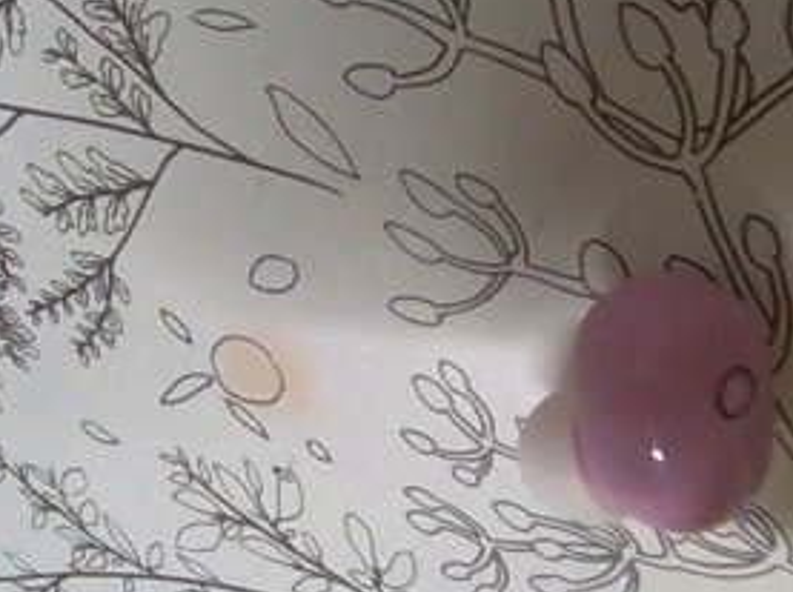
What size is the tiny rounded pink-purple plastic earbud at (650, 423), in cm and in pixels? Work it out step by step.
True size ≈ 2.1 cm
Edge pixels: (630, 516), (685, 274)
Size in the image = √((685 - 630)² + (516 - 274)²) = 248 px
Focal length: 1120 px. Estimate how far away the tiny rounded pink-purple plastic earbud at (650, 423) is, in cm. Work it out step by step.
Distance from the camera = focal length × true size / size in the image = 1120 × 2.1 / 248 = 9.5 cm
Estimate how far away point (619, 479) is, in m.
0.092
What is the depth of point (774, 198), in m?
0.088
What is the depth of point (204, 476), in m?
0.134
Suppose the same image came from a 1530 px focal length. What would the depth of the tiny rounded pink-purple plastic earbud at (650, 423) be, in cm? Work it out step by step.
Distance from the camera = focal length × true size / size in the image = 1530 × 2.1 / 248 = 13.0 cm
